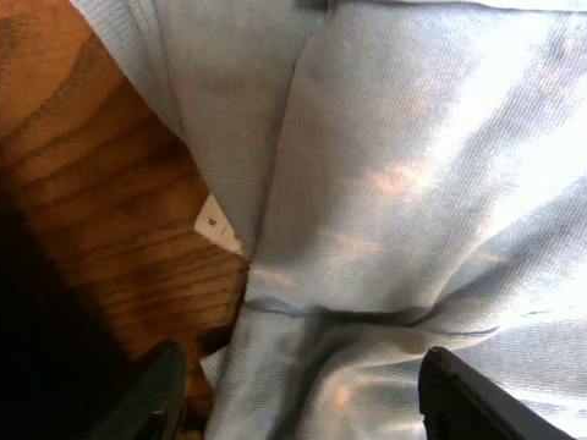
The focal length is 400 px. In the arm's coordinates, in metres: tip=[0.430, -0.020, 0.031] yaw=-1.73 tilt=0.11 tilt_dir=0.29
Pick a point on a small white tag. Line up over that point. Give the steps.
Small white tag: at (213, 226)
Where the gripper would land: (308, 282)
Error right in the image ≈ -0.030 m
Error up in the image ≈ 0.018 m
Image right, in the arm's axes = (cos(yaw), sin(yaw)) = (cos(-1.73), sin(-1.73)) = (-0.159, -0.987)
Image up, in the arm's axes = (-sin(yaw), cos(yaw)) = (0.987, -0.159)
Move = error right × image right + error up × image up = -0.030 × (-0.159, -0.987) + 0.018 × (0.987, -0.159) = (0.023, 0.027) m
Goal = tip + move = (0.430, -0.020) + (0.023, 0.027) = (0.453, 0.007) m
Length of the move = √(0.023² + 0.027²) = 0.035 m
Lined up already (within 0.02 m)? 0.035 ≥ 0.02, so no
